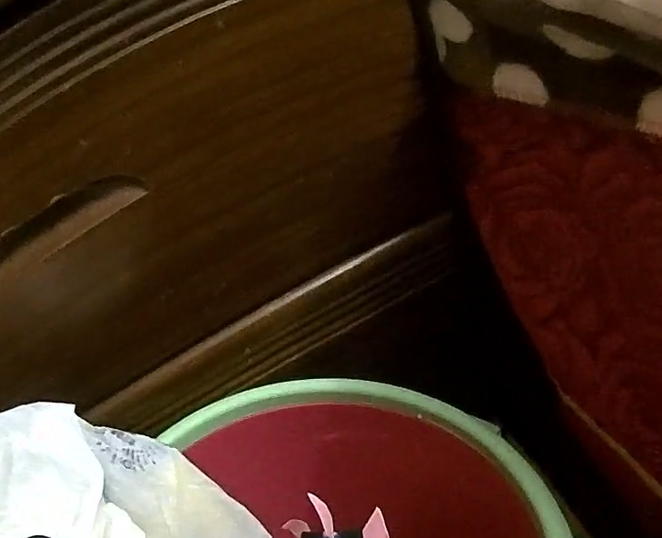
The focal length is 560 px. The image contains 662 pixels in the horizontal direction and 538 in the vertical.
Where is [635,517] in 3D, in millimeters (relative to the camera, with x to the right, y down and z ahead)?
(186, 140, 276)

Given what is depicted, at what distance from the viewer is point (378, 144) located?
10.82 inches

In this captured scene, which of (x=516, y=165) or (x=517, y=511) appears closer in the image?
(x=517, y=511)

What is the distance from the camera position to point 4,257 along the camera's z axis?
0.22m

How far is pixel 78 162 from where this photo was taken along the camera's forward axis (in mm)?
211

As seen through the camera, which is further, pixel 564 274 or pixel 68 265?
pixel 564 274

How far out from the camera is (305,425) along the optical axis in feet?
1.01

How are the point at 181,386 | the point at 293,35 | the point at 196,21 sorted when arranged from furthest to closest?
the point at 181,386, the point at 293,35, the point at 196,21

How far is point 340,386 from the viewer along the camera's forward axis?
0.969 ft

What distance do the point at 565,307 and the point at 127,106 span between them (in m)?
0.22

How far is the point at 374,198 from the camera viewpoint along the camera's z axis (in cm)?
29.2

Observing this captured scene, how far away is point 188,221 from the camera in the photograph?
9.88 inches

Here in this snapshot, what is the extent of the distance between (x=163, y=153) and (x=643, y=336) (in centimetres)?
22.0

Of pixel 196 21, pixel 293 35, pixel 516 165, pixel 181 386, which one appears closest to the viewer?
pixel 196 21

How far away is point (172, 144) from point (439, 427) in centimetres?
18.5

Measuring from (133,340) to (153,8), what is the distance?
0.16 meters

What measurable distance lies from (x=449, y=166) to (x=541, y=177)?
6.9 centimetres

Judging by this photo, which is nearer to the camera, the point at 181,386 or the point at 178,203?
the point at 178,203

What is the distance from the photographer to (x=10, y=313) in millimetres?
228

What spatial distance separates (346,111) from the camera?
0.844 ft

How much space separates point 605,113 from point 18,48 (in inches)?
8.42

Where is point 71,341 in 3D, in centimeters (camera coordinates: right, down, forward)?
(-12.7, 3.0, 25.1)

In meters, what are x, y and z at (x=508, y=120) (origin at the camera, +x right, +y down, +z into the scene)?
(0.079, -0.071, 0.242)
